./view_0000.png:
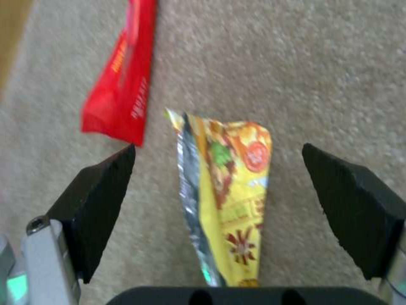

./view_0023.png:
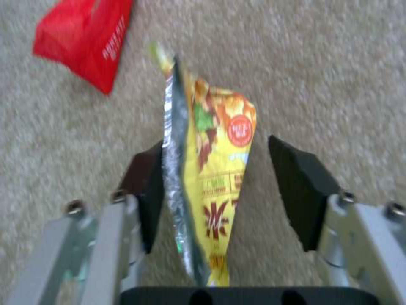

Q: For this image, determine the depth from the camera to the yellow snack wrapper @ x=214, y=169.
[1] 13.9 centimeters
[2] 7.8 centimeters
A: 1
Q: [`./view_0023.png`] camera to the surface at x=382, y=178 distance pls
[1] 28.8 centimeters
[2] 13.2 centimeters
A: 2
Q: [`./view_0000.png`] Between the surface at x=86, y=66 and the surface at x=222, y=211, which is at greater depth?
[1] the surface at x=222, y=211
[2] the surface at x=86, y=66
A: 2
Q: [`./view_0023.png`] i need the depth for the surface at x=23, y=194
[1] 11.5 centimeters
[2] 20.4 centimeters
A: 2
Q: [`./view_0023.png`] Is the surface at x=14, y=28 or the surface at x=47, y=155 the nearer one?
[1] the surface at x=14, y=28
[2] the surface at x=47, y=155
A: 2
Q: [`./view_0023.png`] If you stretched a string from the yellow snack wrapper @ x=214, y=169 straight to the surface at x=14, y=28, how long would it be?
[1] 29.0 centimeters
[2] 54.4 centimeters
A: 1
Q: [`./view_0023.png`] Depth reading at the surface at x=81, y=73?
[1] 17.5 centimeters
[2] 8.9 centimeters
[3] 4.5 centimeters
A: 1
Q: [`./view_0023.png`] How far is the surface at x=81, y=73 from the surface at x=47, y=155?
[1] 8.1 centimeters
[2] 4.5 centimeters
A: 1
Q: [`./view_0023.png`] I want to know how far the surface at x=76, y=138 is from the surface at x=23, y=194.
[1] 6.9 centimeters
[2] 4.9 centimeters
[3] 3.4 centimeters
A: 1
